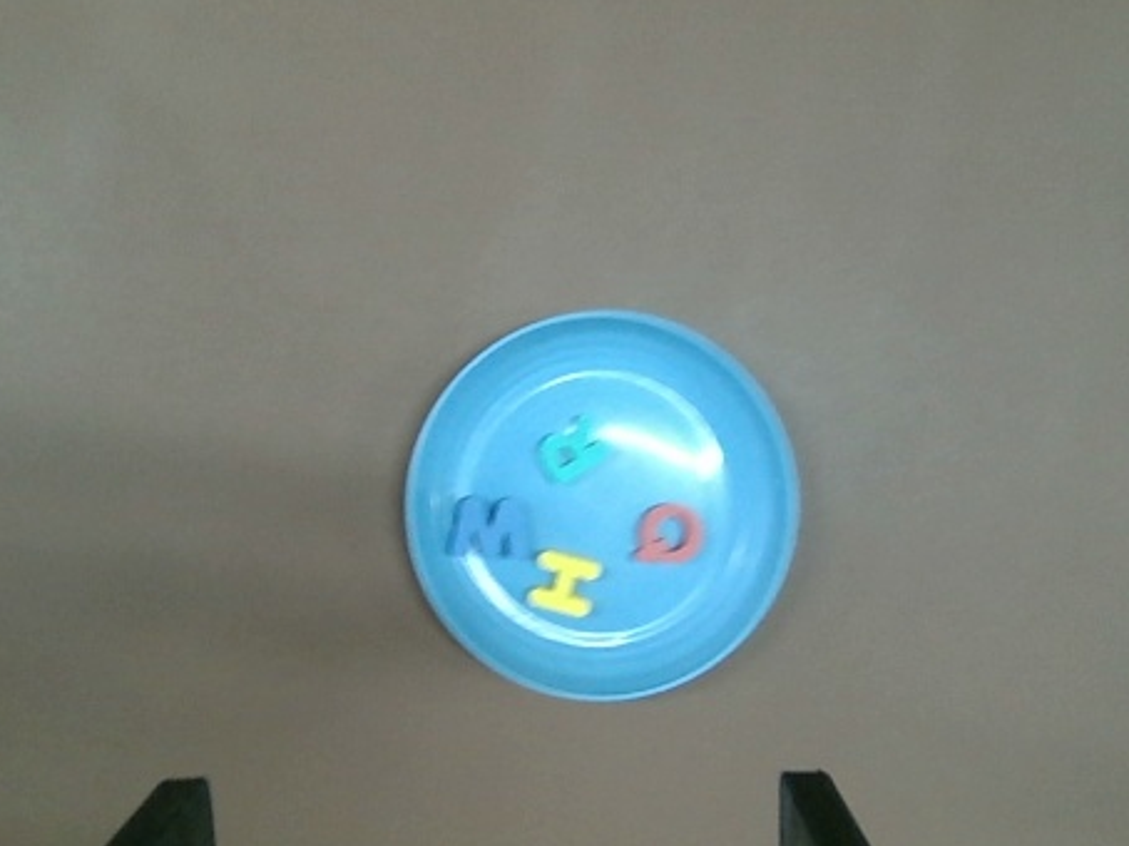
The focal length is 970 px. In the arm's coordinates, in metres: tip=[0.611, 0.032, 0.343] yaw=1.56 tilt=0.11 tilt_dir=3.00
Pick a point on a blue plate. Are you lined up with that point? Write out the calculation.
Blue plate: pixel (603, 506)
Spot straight below the gripper: (526, 549)
Error right in the picture ~ 0.040 m
Error up in the picture ~ 0.022 m
Picture right, in the arm's axes = (cos(yaw), sin(yaw)) = (cos(1.56), sin(1.56)) = (0.011, 1.000)
Picture up, in the arm's axes = (-sin(yaw), cos(yaw)) = (-1.000, 0.011)
Move = error right * picture right + error up * picture up = 0.040 * (0.011, 1.000) + 0.022 * (-1.000, 0.011) = (-0.022, 0.040) m
Goal = tip + move = (0.611, 0.032) + (-0.022, 0.040) = (0.589, 0.072) m
Distance to move = sqrt((-0.022)**2 + 0.040**2) = 0.046 m
Lined up (within 0.02 m)? 0.046 >= 0.02, so no
